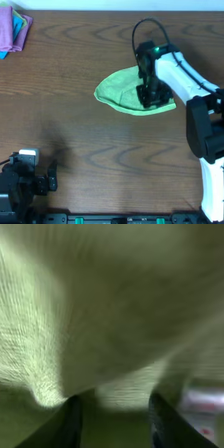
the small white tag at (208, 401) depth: 103 mm
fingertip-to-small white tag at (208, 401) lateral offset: right by 49 mm
